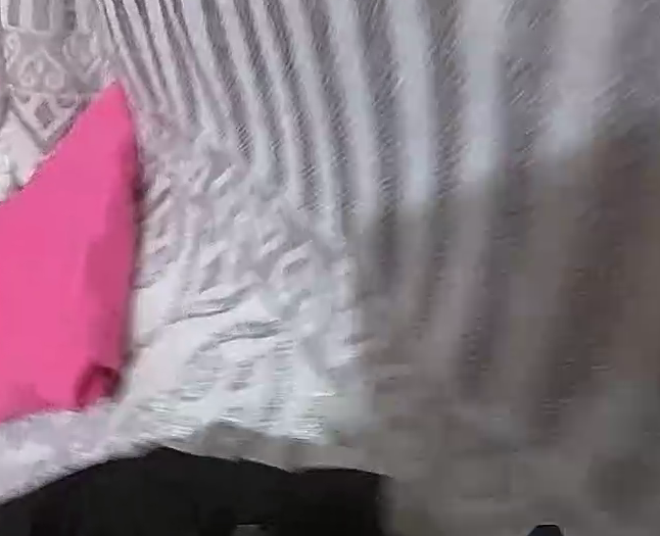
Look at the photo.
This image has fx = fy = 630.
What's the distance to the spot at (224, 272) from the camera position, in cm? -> roughly 24.6 centimetres
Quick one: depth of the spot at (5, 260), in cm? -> roughly 32.5 centimetres
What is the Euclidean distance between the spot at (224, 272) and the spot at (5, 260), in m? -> roughly 0.165 metres
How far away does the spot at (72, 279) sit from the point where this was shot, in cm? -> roughly 28.5 centimetres
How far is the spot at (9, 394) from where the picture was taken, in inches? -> roughly 10.5 inches
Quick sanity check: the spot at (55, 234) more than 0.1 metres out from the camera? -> yep
